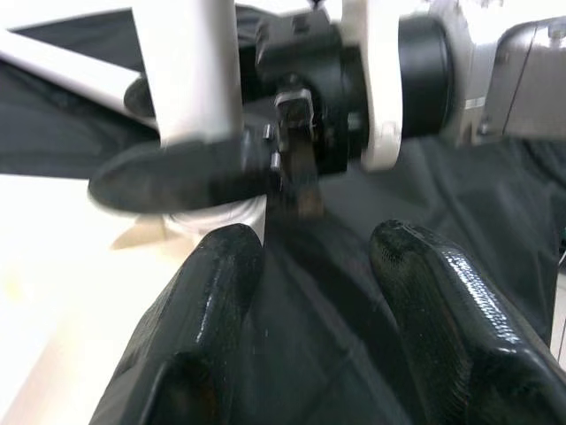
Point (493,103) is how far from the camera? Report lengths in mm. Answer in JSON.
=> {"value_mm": 123}
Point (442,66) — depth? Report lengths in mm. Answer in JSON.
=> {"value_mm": 119}
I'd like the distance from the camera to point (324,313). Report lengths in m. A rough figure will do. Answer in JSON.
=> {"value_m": 0.19}
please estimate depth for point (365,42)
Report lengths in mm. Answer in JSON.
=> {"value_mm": 110}
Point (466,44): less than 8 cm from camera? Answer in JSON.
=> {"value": false}
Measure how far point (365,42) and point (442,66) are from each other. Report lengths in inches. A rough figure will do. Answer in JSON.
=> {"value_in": 1}
